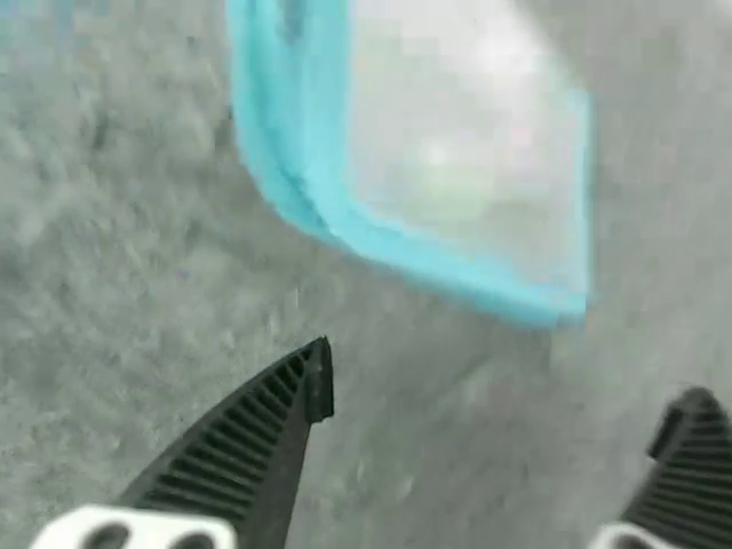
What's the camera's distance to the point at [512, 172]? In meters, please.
0.277 meters
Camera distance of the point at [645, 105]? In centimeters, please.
32.2 centimeters
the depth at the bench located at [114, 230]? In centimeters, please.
21.0 centimeters
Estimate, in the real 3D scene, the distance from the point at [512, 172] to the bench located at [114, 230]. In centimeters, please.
19.5 centimeters
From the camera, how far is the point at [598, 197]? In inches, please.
11.4 inches
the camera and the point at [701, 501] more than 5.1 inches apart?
nope
